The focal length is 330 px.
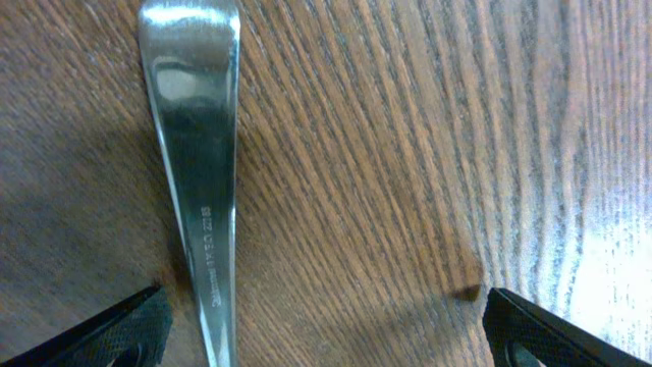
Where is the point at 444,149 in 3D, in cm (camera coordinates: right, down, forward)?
(2.9, -0.8, 7.9)

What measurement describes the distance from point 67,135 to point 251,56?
4.6cm

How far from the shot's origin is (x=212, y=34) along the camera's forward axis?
6.6cm

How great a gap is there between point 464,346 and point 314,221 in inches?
2.73

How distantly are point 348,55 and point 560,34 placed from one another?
4.5cm

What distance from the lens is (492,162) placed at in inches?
3.18

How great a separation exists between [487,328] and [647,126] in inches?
2.53

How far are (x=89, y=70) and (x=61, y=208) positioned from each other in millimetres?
37

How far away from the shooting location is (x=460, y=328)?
0.10 m

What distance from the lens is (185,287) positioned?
0.312 feet

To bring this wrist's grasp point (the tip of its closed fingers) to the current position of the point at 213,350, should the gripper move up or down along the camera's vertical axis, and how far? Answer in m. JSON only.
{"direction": "down", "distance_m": 0.018}

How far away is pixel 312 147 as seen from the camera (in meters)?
0.08

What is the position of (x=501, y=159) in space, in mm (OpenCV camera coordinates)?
(44, -6, 80)

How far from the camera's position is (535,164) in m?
0.08

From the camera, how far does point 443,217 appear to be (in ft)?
0.28

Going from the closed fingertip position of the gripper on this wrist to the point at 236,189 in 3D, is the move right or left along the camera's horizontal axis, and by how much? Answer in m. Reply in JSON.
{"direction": "left", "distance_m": 0.021}

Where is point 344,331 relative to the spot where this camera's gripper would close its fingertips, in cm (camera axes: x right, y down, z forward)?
(0.7, 1.2, 0.9)

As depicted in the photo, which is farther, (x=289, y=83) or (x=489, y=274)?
(x=489, y=274)

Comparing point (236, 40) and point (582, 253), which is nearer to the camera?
point (236, 40)

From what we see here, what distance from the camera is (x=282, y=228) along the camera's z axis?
8.7 cm

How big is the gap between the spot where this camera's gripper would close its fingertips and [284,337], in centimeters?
2.1

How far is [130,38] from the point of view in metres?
0.07

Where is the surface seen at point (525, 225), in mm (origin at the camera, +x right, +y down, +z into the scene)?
(55, 12, 89)
